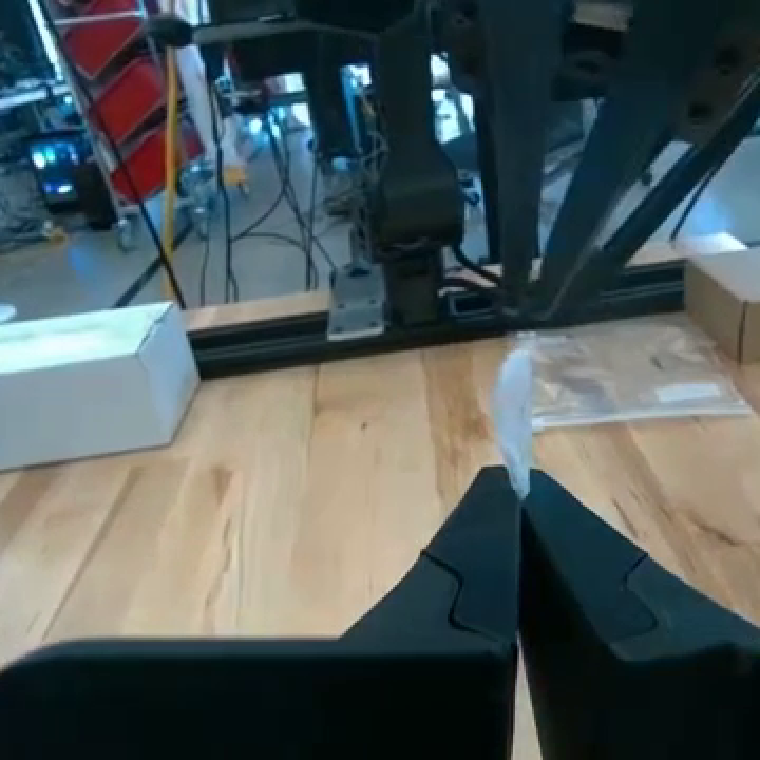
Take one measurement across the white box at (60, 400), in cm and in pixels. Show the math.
True size ≈ 11.3 cm
Endpoints: (48, 320), (69, 460)
Size in the image = √((69 - 48)² + (460 - 320)²) = 142 px
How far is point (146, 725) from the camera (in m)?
0.035
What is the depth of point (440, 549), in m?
0.076
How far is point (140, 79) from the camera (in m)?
3.137
